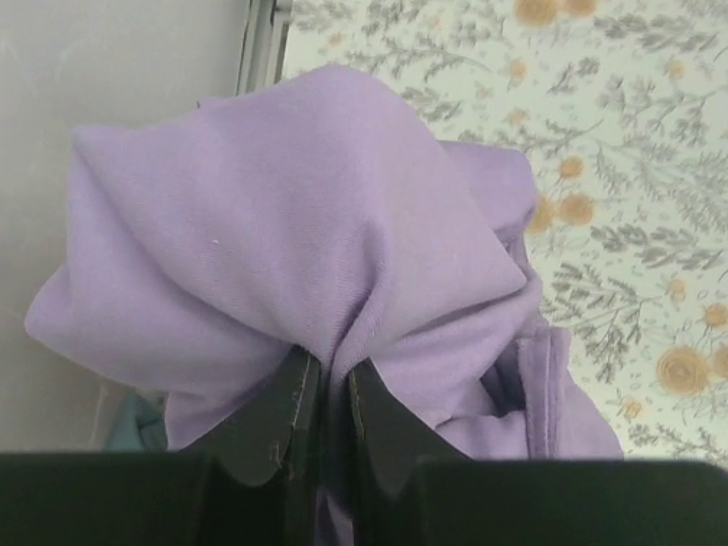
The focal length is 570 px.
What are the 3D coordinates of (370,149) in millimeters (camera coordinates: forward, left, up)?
(139, -1, 30)

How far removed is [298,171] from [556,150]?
43.6 centimetres

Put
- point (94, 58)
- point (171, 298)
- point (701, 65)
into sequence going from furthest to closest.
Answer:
point (701, 65), point (94, 58), point (171, 298)

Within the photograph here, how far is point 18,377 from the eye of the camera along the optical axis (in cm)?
28.5

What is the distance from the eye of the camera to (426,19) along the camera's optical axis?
554 mm

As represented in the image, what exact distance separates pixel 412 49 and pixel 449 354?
462mm

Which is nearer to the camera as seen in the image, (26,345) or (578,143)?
(26,345)

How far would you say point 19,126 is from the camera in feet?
0.893

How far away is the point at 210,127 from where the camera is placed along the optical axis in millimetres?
146

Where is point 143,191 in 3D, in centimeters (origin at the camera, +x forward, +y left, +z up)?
(13.7, 5.4, 2.0)

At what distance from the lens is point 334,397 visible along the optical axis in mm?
121

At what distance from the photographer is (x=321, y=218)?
13.1 cm

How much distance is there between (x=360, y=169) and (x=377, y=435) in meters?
0.069

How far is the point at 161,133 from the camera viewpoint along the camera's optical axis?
0.480 feet

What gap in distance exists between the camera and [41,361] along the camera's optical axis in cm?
30.1

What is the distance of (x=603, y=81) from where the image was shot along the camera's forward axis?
529 millimetres

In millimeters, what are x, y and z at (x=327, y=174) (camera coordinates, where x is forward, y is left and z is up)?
(135, 9, 23)

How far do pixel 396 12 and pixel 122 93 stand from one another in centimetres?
30.5

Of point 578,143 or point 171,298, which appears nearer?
point 171,298

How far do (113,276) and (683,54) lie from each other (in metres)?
0.562

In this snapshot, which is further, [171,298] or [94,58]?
[94,58]

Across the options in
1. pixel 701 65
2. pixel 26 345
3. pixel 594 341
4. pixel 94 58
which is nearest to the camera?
pixel 26 345

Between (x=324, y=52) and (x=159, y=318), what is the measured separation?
1.568 ft
